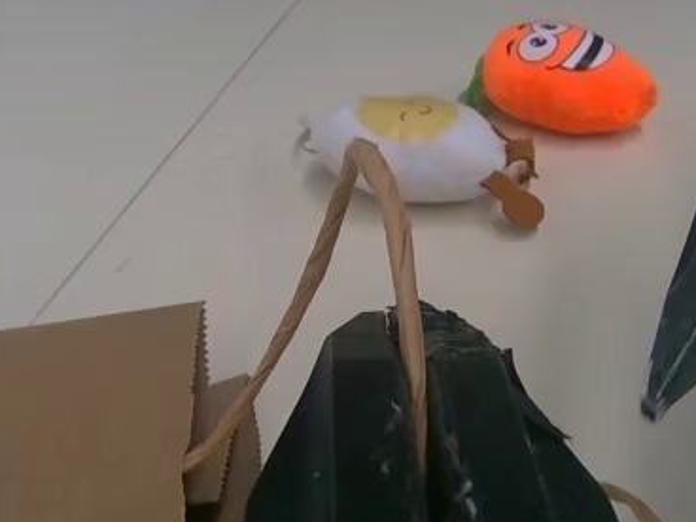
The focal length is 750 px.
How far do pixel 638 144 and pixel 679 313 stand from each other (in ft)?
0.954

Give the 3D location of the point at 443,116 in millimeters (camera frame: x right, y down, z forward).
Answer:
(47, -71, 367)

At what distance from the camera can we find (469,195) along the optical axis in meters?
0.369

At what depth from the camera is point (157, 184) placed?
1.416ft

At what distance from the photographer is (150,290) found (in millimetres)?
358

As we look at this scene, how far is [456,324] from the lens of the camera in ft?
0.275

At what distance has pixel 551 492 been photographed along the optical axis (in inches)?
2.46

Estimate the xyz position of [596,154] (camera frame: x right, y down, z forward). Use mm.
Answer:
(131, -56, 396)

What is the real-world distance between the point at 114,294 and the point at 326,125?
137mm

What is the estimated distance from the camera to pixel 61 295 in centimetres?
36.2

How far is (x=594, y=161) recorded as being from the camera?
39.1cm

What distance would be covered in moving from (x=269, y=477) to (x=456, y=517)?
0.017 m

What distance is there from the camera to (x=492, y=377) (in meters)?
0.072

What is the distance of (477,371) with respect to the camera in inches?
2.87

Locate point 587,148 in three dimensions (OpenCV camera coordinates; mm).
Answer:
(128, -60, 401)
